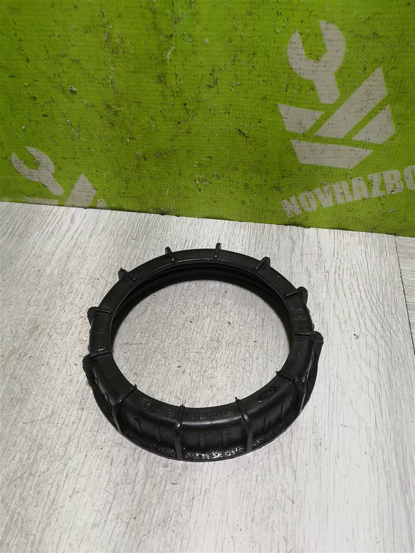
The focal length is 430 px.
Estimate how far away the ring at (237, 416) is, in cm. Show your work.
Endpoints: (82, 358), (318, 358)
Real size ≈ 15.7 cm
Apparent size = 318 - 82 = 236 px
Distance from the camera = focal length × real size / apparent size = 430 × 15.7 / 236 = 28.6 cm
